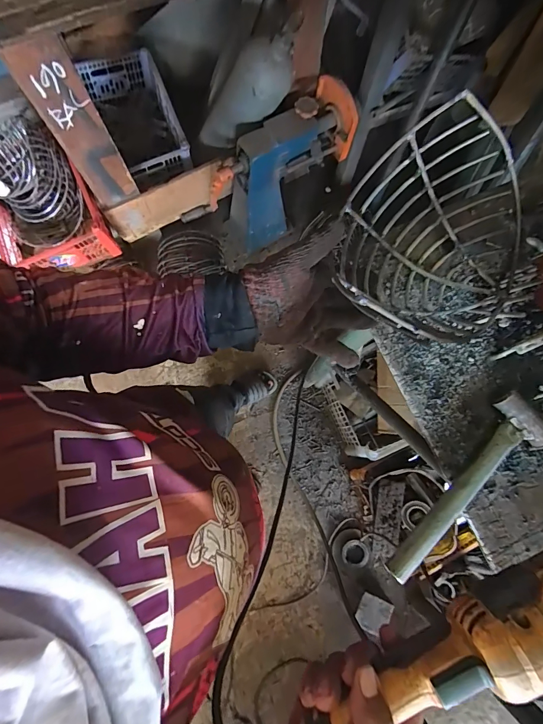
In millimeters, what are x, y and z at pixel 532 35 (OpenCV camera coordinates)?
(548, -686, 758)

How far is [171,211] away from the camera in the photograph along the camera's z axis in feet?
4.173

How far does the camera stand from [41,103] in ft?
2.647

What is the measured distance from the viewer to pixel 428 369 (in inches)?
16.98

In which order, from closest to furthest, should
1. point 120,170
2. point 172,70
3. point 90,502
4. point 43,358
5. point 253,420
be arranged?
point 90,502, point 43,358, point 120,170, point 253,420, point 172,70

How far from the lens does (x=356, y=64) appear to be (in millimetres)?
1191

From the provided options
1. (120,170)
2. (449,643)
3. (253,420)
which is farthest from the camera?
(253,420)

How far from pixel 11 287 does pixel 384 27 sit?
3.596 ft

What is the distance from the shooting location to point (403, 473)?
106.8 cm

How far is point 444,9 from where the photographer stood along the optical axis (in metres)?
0.982

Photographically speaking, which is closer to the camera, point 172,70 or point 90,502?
point 90,502

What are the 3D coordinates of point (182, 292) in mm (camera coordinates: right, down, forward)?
(-86, -67, 348)

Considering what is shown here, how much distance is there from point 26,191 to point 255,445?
3.587 ft

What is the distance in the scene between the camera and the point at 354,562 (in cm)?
116.0

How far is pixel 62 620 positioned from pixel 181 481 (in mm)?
115

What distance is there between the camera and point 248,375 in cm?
130.4

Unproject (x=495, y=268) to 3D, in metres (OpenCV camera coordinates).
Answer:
(0.287, -0.119, 0.461)

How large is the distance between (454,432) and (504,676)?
0.232 meters

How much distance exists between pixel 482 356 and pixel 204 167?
1.095 meters

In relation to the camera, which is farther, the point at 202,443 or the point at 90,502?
the point at 202,443

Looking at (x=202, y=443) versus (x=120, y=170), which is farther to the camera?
(x=120, y=170)

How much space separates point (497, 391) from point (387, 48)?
1.003 meters

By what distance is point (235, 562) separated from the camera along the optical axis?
29.5cm
